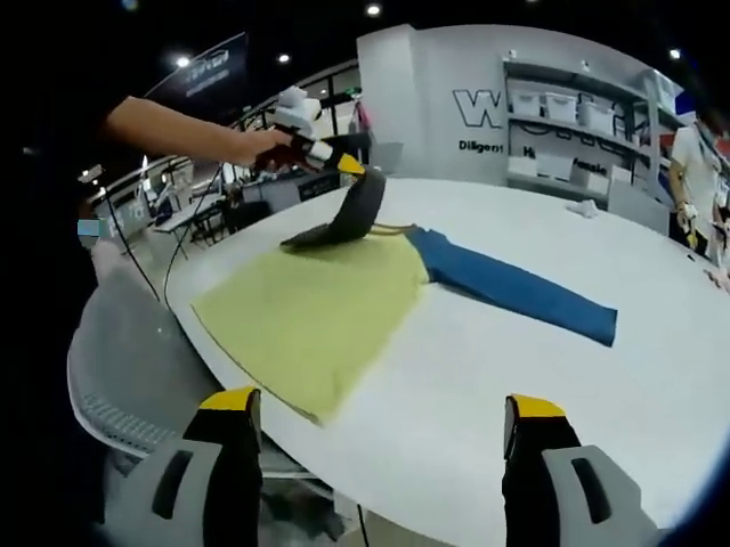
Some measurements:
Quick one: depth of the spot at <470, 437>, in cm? 15.8
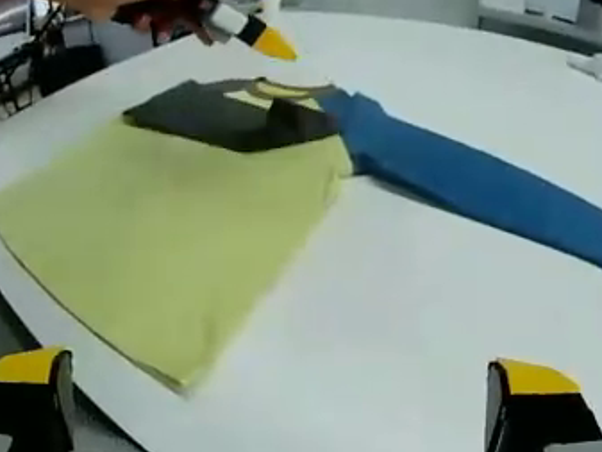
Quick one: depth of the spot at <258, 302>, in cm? 24.6
